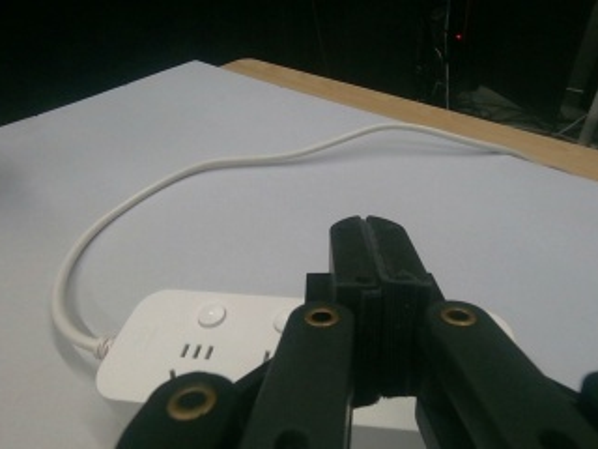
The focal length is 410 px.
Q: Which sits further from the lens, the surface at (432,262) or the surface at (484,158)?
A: the surface at (484,158)
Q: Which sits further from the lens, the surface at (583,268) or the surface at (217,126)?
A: the surface at (217,126)
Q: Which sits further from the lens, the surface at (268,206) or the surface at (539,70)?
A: the surface at (539,70)
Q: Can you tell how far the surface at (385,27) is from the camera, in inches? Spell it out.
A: sixty-one inches
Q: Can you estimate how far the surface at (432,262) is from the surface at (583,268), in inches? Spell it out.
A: four inches
